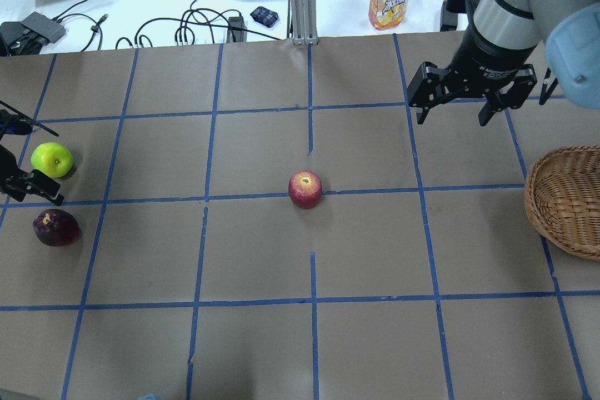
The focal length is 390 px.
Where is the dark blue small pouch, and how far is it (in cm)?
(265, 17), 120.3 cm
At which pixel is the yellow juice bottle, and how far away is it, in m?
(383, 15), 1.136 m
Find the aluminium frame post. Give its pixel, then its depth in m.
(301, 26), 1.008 m
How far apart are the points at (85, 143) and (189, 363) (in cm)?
61.2
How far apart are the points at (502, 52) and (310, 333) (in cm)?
58.0
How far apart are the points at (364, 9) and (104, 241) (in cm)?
99.6
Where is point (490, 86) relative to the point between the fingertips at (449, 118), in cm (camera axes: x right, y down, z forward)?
0.1, -1.1, -12.4
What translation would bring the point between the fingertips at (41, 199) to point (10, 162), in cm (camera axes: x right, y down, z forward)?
2.3, -6.3, -11.4
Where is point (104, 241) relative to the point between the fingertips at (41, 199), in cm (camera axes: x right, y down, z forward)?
8.5, 9.4, 8.2
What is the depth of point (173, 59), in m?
1.082
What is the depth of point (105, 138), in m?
0.985
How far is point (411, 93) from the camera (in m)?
0.505
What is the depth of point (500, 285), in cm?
77.7
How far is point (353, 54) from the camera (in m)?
1.044
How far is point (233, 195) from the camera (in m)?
0.896
